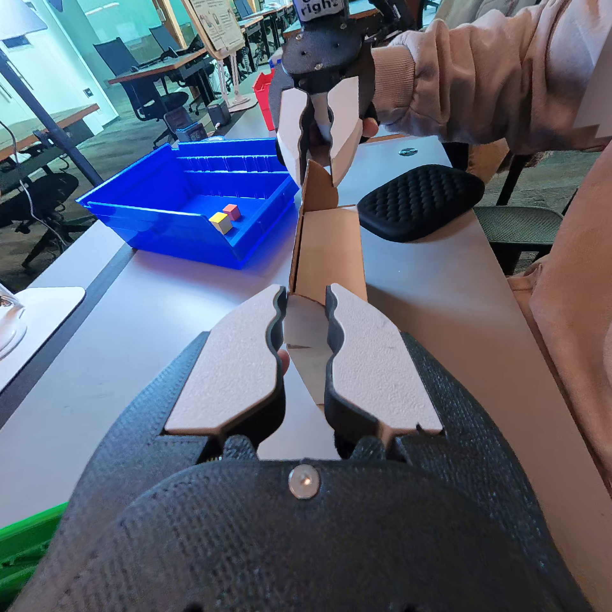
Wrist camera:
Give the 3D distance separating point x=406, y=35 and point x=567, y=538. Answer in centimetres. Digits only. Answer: 47.9
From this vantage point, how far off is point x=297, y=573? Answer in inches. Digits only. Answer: 1.5
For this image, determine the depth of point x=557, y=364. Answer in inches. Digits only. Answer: 8.5
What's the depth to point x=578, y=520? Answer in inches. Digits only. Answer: 6.4
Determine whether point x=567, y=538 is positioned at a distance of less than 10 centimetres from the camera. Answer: no
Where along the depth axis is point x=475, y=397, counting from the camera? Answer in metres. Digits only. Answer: 0.218
